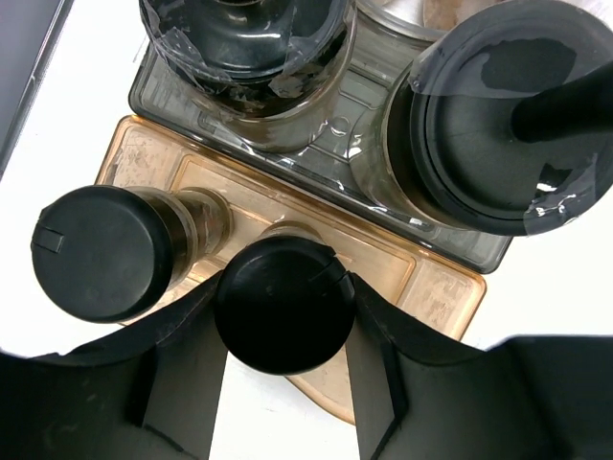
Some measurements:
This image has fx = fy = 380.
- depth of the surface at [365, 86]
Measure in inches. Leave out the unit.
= 7.9
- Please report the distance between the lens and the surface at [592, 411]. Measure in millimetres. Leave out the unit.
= 30
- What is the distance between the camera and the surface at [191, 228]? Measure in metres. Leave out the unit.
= 0.133
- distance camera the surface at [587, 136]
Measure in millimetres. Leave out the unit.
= 95
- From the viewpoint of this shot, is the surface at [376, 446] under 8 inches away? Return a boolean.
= True
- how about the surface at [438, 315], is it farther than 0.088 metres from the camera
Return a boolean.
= True
